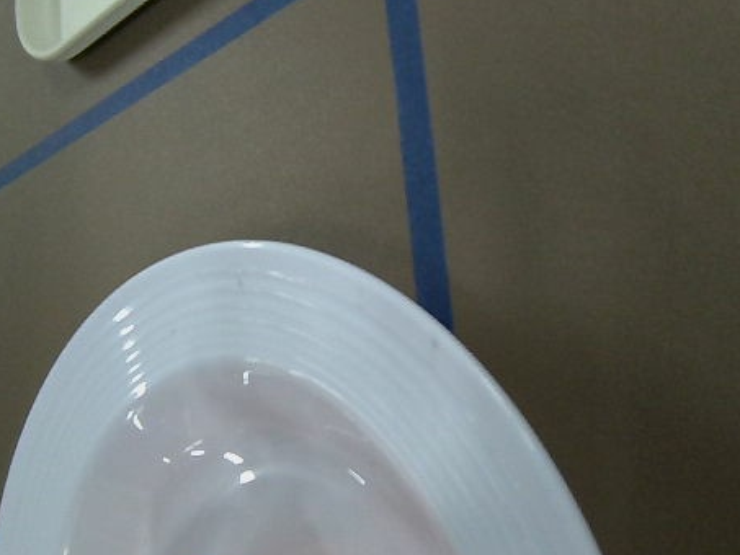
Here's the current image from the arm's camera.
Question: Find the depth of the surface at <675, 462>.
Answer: 150mm.

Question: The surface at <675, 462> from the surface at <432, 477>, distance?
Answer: 48mm.

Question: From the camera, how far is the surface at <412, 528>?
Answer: 166mm.

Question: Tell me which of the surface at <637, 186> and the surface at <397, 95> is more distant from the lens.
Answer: The surface at <397, 95>.

